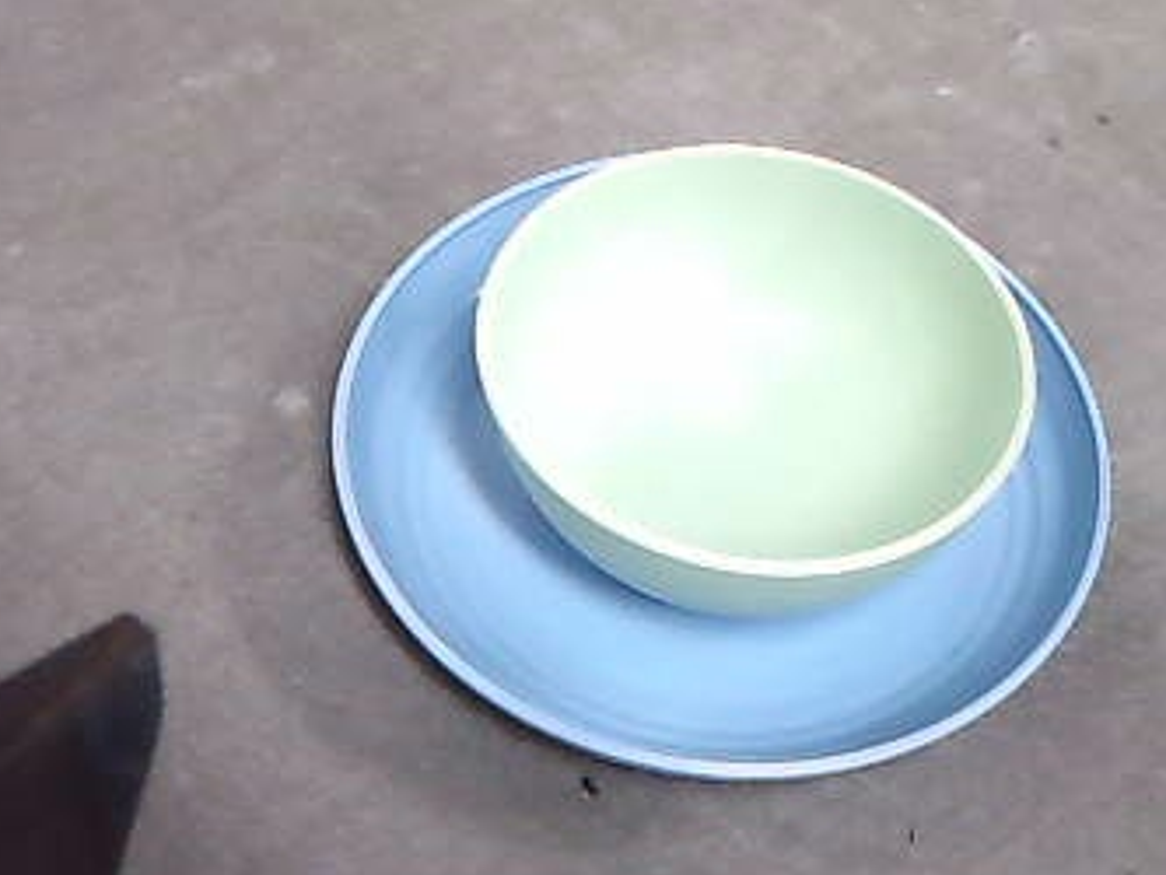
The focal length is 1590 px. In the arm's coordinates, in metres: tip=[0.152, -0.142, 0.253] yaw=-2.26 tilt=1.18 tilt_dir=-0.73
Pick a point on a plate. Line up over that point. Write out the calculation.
Plate: at (653, 687)
Going straight down, the gripper lands: below the picture
Gap right in the picture ≈ -0.003 m
Gap up in the picture ≈ 0.141 m
Picture right, in the arm's axes = (cos(yaw), sin(yaw)) = (cos(-2.26), sin(-2.26)) = (-0.636, -0.772)
Picture up, in the arm's axes = (-sin(yaw), cos(yaw)) = (0.772, -0.636)
Move = gap right * picture right + gap up * picture up = -0.003 * (-0.636, -0.772) + 0.141 * (0.772, -0.636) = (0.111, -0.087) m
Goal = tip + move = (0.152, -0.142) + (0.111, -0.087) = (0.263, -0.229) m
Distance to move = sqrt(0.111^2 + (-0.087)^2) = 0.141 m
Lined up before moving (within 0.02 m)? 0.141 >= 0.02, so no
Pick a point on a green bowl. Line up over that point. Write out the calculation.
Green bowl: at (754, 372)
Going straight down, the gripper lands: below the picture
Gap right in the picture ≈ 0.021 m
Gap up in the picture ≈ 0.239 m
Picture right, in the arm's axes = (cos(yaw), sin(yaw)) = (cos(-2.26), sin(-2.26)) = (-0.636, -0.772)
Picture up, in the arm's axes = (-sin(yaw), cos(yaw)) = (0.772, -0.636)
Move = gap right * picture right + gap up * picture up = 0.021 * (-0.636, -0.772) + 0.239 * (0.772, -0.636) = (0.171, -0.168) m
Goal = tip + move = (0.152, -0.142) + (0.171, -0.168) = (0.323, -0.310) m
Distance to move = sqrt(0.171^2 + (-0.168)^2) = 0.240 m
Lined up before moving (within 0.02 m)? 0.240 >= 0.02, so no
